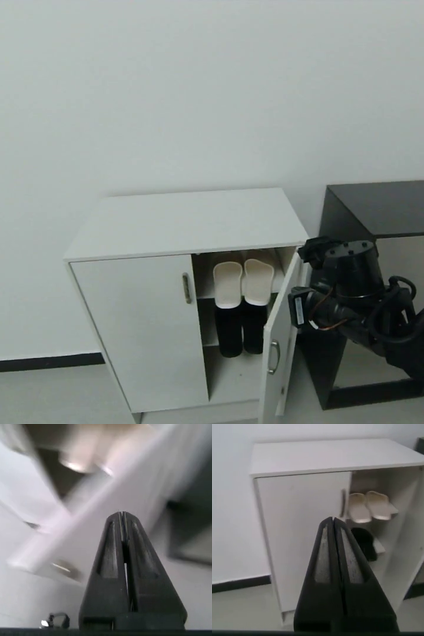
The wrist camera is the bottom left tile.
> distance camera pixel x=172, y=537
Roughly 987 mm.
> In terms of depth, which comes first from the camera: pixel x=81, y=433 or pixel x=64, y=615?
Pixel x=81, y=433.
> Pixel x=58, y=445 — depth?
Roughly 459 mm.
